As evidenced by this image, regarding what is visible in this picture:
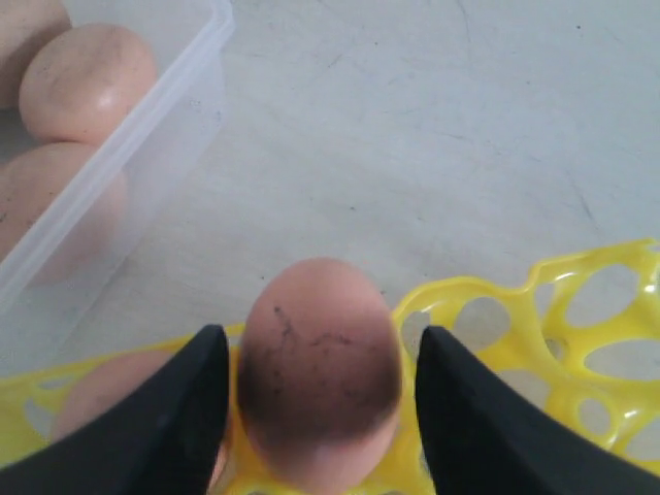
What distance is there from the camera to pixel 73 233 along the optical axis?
0.516 ft

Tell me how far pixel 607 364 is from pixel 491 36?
0.554 feet

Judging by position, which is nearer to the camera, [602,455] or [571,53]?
[602,455]

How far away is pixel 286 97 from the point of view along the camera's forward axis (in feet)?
0.797

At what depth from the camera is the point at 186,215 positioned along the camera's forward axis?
0.214m

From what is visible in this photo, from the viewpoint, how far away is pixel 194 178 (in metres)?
0.222

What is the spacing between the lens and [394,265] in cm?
21.0

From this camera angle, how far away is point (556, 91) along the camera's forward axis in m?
0.254

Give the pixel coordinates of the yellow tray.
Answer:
[538,292]

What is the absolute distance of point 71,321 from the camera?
0.187m

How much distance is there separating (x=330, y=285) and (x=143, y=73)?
0.140 metres

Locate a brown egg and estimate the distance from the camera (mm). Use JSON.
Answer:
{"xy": [318, 361], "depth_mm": 99}

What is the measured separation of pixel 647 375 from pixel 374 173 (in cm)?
13.3

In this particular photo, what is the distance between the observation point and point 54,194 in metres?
0.164

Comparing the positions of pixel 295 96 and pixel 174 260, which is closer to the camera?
pixel 174 260

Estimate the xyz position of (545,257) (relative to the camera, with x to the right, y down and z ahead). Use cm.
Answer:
(9.2, 1.3, 21.6)

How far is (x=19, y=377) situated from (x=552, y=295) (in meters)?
0.188

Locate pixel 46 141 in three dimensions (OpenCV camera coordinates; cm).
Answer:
(-10.4, -3.1, 19.1)

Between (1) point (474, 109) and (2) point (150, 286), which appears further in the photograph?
(1) point (474, 109)
